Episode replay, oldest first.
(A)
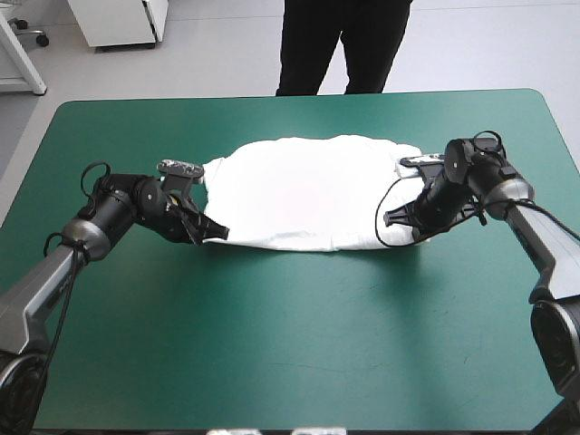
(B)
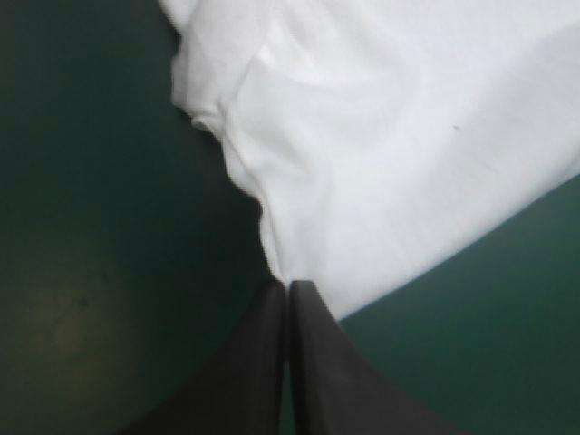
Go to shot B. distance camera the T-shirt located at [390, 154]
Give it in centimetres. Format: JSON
{"result_cm": 19}
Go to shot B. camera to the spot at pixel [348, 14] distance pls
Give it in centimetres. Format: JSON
{"result_cm": 19}
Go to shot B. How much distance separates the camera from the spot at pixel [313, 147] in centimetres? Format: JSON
{"result_cm": 18}
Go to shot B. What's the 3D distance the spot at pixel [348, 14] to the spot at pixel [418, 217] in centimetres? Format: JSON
{"result_cm": 9}
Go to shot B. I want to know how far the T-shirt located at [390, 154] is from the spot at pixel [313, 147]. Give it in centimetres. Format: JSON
{"result_cm": 4}
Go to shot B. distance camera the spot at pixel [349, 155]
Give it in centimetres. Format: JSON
{"result_cm": 18}
